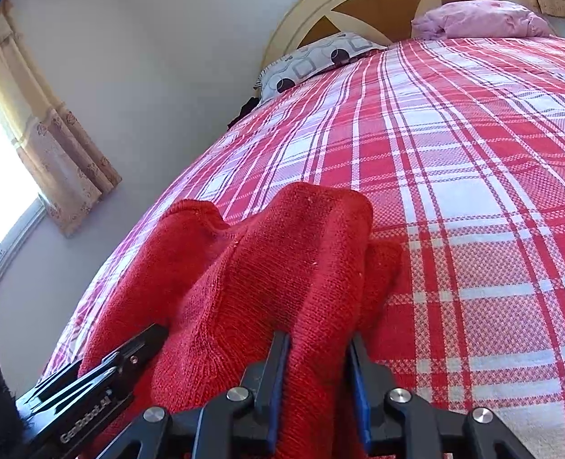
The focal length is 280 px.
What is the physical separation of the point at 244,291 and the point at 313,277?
0.117 ft

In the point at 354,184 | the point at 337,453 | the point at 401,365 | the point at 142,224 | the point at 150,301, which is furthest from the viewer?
the point at 142,224

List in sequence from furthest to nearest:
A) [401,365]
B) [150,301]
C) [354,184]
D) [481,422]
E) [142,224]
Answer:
1. [142,224]
2. [354,184]
3. [150,301]
4. [401,365]
5. [481,422]

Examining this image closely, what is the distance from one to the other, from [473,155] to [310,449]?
244mm

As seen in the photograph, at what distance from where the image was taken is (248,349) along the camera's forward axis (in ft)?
0.386

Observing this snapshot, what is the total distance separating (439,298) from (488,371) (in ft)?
0.157

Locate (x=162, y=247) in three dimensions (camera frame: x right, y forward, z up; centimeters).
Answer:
(-9.5, 20.8, -1.2)

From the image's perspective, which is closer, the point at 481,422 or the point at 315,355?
the point at 481,422

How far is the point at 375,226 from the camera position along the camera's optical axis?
0.189m

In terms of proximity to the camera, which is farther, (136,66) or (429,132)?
(136,66)

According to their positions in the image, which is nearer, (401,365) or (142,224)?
(401,365)

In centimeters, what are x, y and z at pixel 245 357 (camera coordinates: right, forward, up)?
(-1.8, 11.5, -5.6)

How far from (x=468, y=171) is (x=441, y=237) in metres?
0.078

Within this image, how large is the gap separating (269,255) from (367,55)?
122.7 centimetres

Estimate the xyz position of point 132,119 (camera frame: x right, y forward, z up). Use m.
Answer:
(-0.900, 1.395, 0.676)

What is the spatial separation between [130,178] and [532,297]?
5.397 ft

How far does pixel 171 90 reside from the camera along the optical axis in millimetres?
1605

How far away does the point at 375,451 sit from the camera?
0.182 ft

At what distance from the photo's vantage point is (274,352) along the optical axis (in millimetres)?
98

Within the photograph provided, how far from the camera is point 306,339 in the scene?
0.338 ft

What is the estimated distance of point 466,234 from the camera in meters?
0.142

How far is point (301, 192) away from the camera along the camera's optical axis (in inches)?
6.96

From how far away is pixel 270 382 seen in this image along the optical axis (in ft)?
0.266
